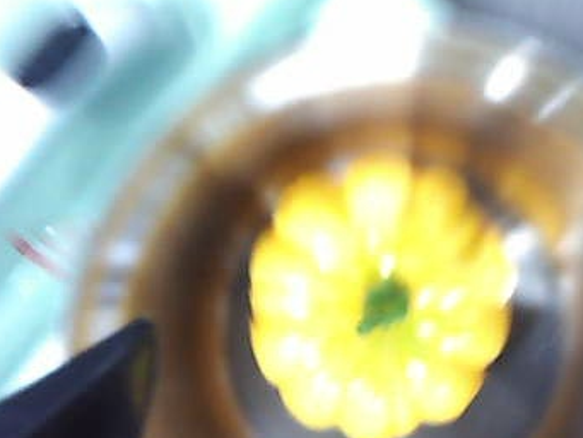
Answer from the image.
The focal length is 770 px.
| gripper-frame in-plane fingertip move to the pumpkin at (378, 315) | 0.3cm to the left, 4.3cm down |
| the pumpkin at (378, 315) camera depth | 20.7cm |
